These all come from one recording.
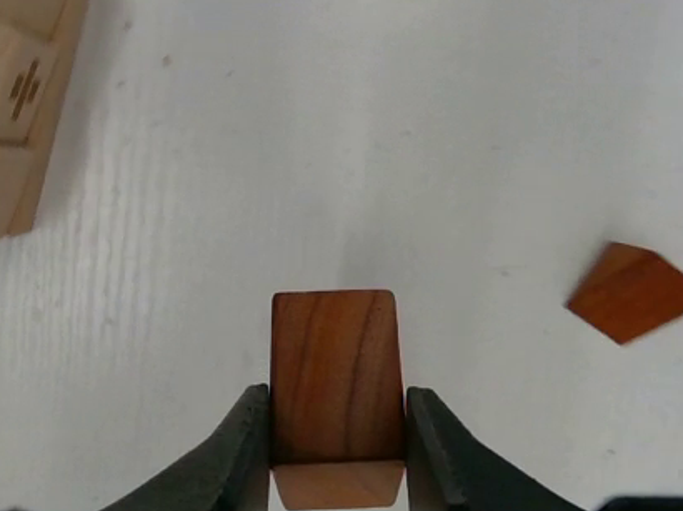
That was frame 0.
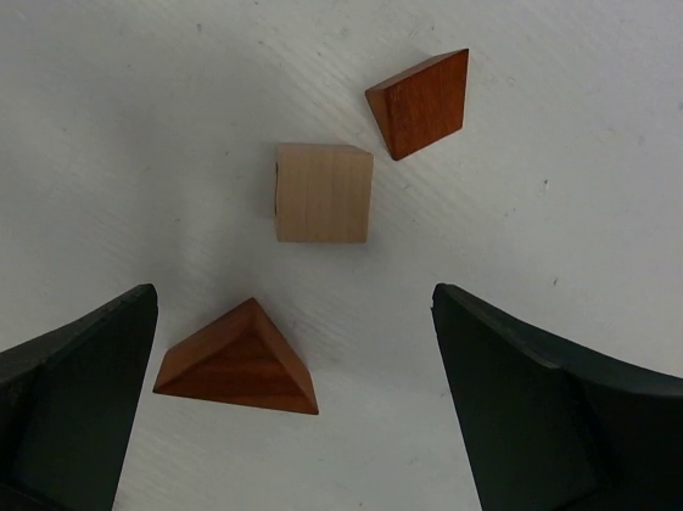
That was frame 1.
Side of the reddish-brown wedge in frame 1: left.
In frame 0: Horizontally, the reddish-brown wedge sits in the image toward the right.
